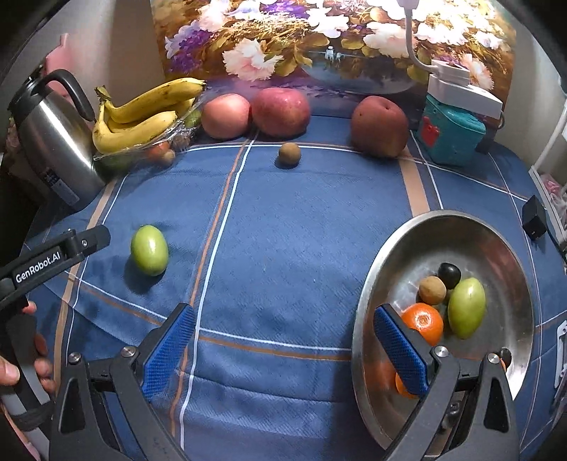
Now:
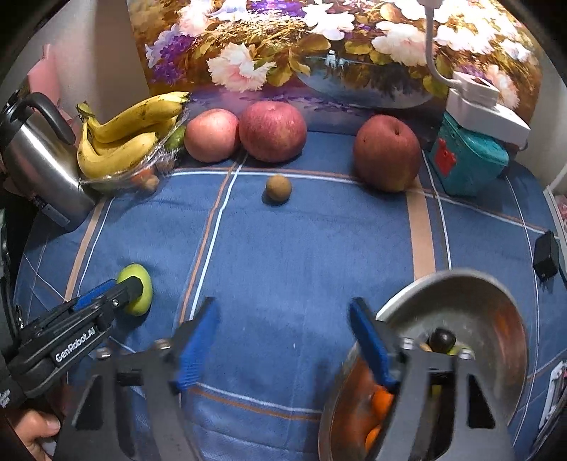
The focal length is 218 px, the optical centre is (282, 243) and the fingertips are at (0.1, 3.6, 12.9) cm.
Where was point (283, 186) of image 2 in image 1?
[294, 151]
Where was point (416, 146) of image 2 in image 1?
[403, 119]
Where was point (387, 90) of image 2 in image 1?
[377, 79]
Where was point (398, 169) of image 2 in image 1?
[389, 136]
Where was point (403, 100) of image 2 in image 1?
[391, 86]
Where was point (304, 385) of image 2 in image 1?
[328, 321]
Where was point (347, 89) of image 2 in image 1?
[343, 78]
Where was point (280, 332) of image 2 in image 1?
[300, 270]
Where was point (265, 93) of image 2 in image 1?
[273, 82]
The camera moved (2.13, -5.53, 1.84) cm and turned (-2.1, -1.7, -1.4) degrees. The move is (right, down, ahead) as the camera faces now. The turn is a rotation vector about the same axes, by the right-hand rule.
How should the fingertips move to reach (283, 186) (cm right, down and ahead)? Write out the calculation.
Match in image 1: (294, 151)
Lens distortion: too large to triangulate
Estimated depth ≈ 20.0 cm
Right of the camera ≈ 0.0 cm
Down from the camera ≈ -5.4 cm
Offset = (right, down, depth) − fingertips = (0.0, -5.4, 20.0) − (0.1, 3.6, 12.9) = (-0.1, -9.0, 7.1) cm
If I closed now, would that point be between the fingertips? no
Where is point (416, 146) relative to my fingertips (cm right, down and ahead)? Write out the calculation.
Match in image 1: (403, 119)
Lens distortion: too large to triangulate
Estimated depth ≈ 16.4 cm
Right of the camera ≈ 12.8 cm
Down from the camera ≈ -9.3 cm
Offset = (right, down, depth) − fingertips = (12.8, -9.3, 16.4) − (0.1, 3.6, 12.9) = (12.7, -12.9, 3.5) cm
If I closed now, would that point be between the fingertips? no
